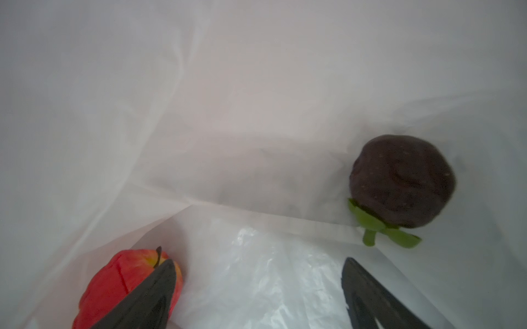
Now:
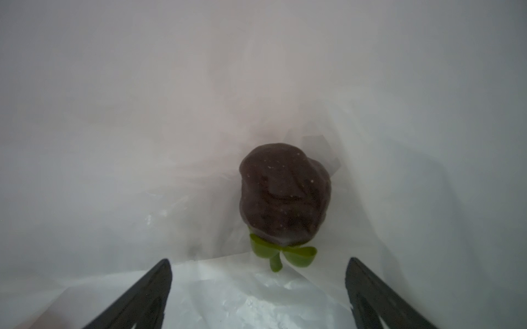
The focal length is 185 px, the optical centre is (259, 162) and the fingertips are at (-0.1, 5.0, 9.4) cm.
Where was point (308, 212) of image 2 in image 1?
[434, 200]
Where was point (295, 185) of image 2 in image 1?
[427, 173]
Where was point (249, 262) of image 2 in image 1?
[337, 232]
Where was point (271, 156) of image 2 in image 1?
[407, 144]
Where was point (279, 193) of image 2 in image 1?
[410, 176]
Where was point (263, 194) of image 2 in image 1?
[391, 174]
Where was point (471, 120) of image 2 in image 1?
out of view
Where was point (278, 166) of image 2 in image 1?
[414, 154]
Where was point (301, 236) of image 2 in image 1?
[419, 219]
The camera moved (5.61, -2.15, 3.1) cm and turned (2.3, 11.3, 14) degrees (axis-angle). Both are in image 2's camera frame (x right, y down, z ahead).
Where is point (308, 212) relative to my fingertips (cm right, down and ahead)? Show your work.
Match in image 1: (434, 200)
Lens distortion: small
Without the rotation = (434, 200) rotated by (-2.3, -11.3, -14) degrees = (380, 168)
Disparity in x = 380 - 308 = 72 px
Pixels from centre = 380 - 259 = 121 px
Depth = (focal length × move right - pixels from centre × move ahead) / disparity = (185 × 5.61 - 121 × 3.1) / 72 = (1037.85 - 375.1) / 72 = 662.75 / 72 = 9.2 cm
Right of the camera ≈ 2.4 cm
Down from the camera ≈ 2.3 cm
Offset = (right, down, depth) - fingertips = (2.4, 2.3, 9.2) - (-0.1, 5.0, 9.4) = (2.5, -2.7, -0.2) cm
Between the fingers? no
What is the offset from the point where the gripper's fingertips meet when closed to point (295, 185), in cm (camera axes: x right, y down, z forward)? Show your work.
Match in image 1: (427, 173)
Lens distortion: small
Without the rotation = (427, 173) rotated by (-2.3, -11.3, -14) degrees = (369, 147)
Disparity in x = 369 - 295 = 74 px
Pixels from centre = 369 - 259 = 110 px
Depth = (focal length × move right - pixels from centre × move ahead) / disparity = (185 × 5.61 - 110 × 3.1) / 74 = (1037.85 - 341) / 74 = 696.85 / 74 = 9.4 cm
Right of the camera = (x - centre x) × depth / focal length = (295 - 259) × 9.4 / 185 = 1.8 cm
Down from the camera = (y - centre y) × depth / focal length = (185 - 162) × 9.4 / 185 = 1.2 cm
Offset = (right, down, depth) - fingertips = (1.8, 1.2, 9.4) - (-0.1, 5.0, 9.4) = (1.9, -3.8, 0.0) cm
Between the fingers? no
